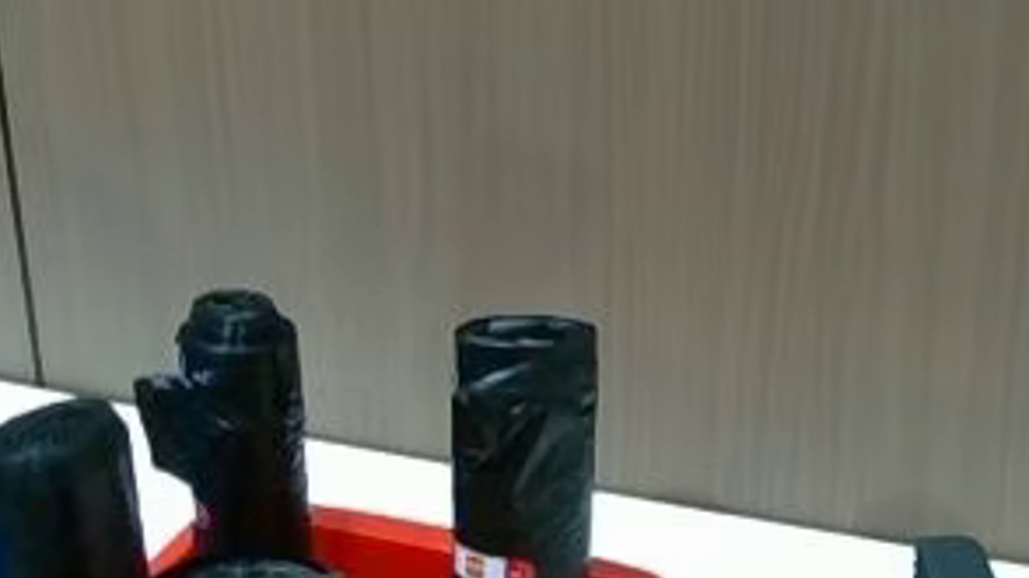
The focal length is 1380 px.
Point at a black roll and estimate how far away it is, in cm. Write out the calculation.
Position in the image: (526, 373)
Edges: (456, 564), (582, 569)
Apparent span = √((582 − 456)² + (569 − 564)²) = 126 px
True span ≈ 4.0 cm
Depth = focal length × true span ÷ apparent span = 1380 × 4.0 ÷ 126 = 43.8 cm
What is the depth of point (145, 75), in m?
0.665
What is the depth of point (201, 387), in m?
0.444
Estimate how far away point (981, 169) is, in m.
0.556
